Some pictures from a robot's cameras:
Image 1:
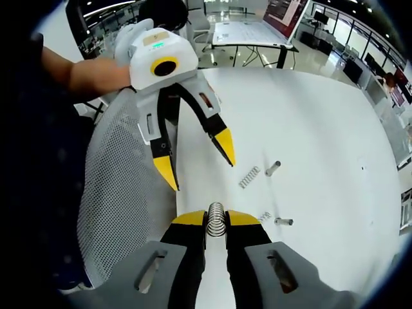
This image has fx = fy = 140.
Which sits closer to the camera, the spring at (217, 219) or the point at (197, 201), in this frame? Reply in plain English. That's the spring at (217, 219).
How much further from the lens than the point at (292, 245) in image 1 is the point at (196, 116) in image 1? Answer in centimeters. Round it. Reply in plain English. Looks like 16 centimeters.
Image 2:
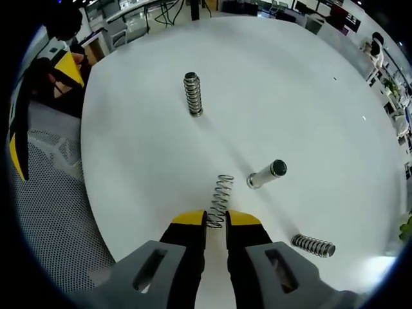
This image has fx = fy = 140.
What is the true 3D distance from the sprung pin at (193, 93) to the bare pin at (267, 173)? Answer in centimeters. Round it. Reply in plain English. Straight line: 10 centimeters.
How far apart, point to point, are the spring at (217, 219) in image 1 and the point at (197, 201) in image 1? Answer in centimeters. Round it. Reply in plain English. They're about 16 centimeters apart.
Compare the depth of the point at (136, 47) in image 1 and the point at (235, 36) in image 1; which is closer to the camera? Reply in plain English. Should be the point at (136, 47) in image 1.
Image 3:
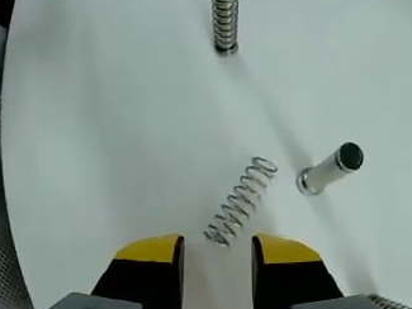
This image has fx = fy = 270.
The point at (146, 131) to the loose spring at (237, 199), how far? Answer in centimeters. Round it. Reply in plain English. Around 7 centimeters.
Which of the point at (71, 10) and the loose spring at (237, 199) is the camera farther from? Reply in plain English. That would be the point at (71, 10).
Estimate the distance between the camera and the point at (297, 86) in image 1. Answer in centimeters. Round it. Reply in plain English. Roughly 40 centimeters.
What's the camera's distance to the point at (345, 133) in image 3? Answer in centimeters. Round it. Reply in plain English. Estimated at 15 centimeters.
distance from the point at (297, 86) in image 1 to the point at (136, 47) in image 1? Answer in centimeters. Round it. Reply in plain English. They're about 54 centimeters apart.
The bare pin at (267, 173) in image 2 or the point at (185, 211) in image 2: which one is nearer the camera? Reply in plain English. That's the bare pin at (267, 173) in image 2.
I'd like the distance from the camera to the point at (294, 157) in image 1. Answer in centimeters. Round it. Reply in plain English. I'd estimate 28 centimeters.
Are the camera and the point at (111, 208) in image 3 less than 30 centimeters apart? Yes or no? yes
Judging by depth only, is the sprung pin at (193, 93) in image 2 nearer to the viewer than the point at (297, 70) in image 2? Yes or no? yes
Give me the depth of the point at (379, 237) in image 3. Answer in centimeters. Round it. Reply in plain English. 13 centimeters or so.
